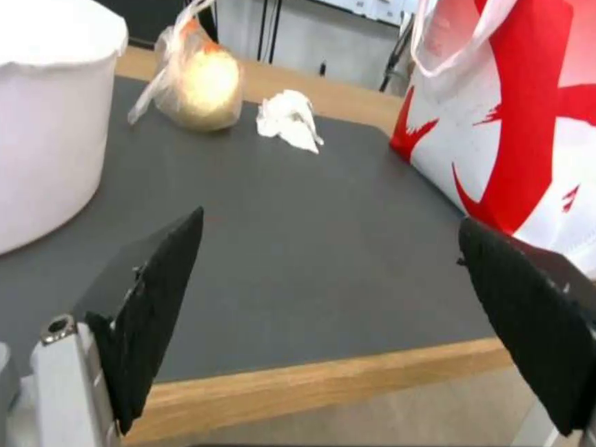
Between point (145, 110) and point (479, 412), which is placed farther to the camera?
point (479, 412)

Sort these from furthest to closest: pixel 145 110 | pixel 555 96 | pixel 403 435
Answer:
pixel 403 435
pixel 145 110
pixel 555 96

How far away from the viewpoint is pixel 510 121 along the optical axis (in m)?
0.34

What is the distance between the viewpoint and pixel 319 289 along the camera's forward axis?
0.26 metres

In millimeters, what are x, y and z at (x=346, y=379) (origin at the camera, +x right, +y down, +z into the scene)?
(31, 74, 210)

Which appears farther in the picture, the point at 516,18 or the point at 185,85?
the point at 185,85

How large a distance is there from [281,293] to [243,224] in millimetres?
70

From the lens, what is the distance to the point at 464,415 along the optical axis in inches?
50.07

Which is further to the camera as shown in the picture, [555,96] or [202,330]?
[555,96]

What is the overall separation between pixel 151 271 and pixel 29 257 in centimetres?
16.9

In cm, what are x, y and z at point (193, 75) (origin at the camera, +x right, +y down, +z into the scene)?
(-11.8, -12.5, 37.9)

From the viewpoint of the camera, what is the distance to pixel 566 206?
0.32m

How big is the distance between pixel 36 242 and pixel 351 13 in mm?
3733

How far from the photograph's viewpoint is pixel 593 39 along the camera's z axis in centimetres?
28.6

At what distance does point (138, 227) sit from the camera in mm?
250

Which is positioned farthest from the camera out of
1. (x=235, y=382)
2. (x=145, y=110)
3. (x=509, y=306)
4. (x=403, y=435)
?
(x=403, y=435)

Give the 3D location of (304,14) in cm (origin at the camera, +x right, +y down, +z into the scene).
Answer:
(7.2, -162.0, 346.9)

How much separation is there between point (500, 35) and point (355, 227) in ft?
0.68

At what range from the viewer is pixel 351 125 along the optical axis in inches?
23.35

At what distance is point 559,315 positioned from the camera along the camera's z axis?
0.08 metres

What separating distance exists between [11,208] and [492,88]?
411mm

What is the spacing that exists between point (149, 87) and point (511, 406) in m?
1.62

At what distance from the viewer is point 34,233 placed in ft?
0.67
